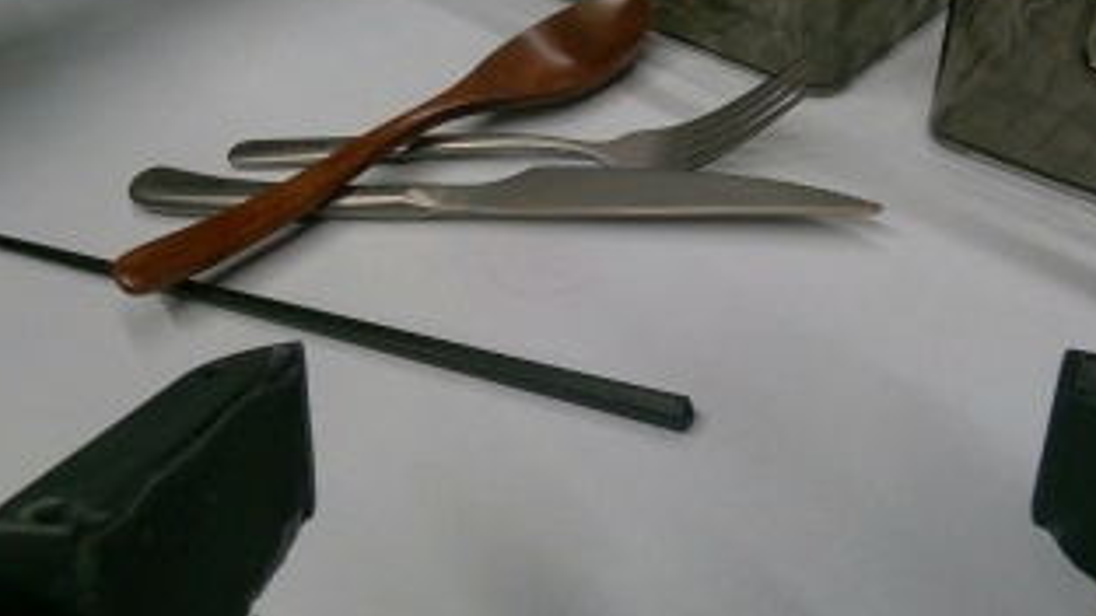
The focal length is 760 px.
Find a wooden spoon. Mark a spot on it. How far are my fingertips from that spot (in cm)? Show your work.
Where the fingertips would meet: pixel (654, 356), depth ≈ 11.2 cm
Wooden spoon: pixel (565, 57), depth ≈ 24.1 cm
Ahead = object depth − fingertip depth = 24.1 − 11.2 = 12.9 cm
Right of the fingertips ≈ -1.8 cm
Down from the fingertips ≈ -8.7 cm
Straight-line distance = √(ahead² + right² + down²) = √(12.9² + (-1.8)² + (-8.7)²) = 15.7 cm
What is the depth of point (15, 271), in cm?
23.7
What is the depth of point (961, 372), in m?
0.157
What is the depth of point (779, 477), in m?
0.148
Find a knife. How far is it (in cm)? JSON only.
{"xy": [551, 190], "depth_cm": 21.2}
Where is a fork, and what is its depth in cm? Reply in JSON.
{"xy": [684, 145], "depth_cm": 21.9}
